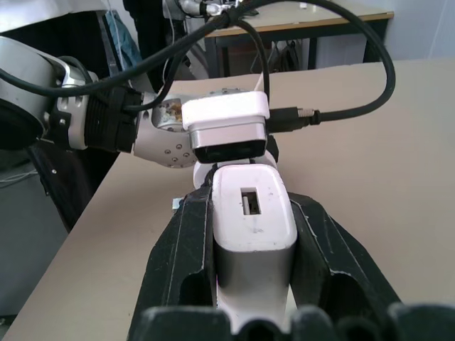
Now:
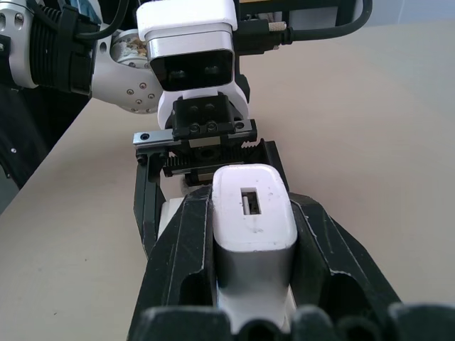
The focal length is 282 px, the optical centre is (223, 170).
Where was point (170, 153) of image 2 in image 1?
hidden
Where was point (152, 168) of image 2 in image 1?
hidden
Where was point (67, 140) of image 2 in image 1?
[107, 185]
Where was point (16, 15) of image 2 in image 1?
[77, 96]
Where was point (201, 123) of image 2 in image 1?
hidden
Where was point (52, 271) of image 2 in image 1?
[97, 325]
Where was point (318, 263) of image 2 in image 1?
on the gripper
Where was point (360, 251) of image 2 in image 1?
on the gripper
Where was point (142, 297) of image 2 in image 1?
on the gripper
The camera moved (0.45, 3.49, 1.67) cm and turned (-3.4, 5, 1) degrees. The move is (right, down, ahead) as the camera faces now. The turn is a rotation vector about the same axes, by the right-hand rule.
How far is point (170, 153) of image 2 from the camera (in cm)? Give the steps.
Same point in image 1: hidden, so can't triangulate
Depth ≈ 19.0 cm
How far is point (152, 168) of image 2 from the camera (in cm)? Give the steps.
Same point in image 1: hidden, so can't triangulate
Depth ≈ 17.0 cm
